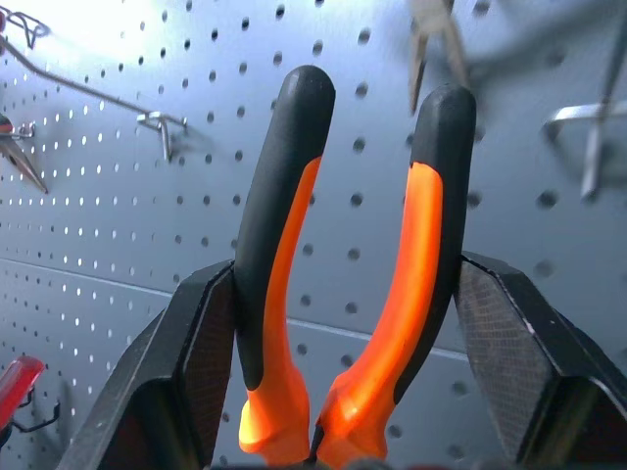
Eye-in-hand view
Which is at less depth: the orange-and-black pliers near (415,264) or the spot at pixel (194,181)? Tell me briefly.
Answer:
The orange-and-black pliers near (415,264).
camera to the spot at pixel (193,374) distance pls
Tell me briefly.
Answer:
Roughly 0.066m.
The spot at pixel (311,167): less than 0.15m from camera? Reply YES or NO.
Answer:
YES
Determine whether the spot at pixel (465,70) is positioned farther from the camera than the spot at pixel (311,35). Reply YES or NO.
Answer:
NO
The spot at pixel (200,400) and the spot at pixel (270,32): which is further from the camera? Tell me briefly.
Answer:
It's the spot at pixel (270,32).
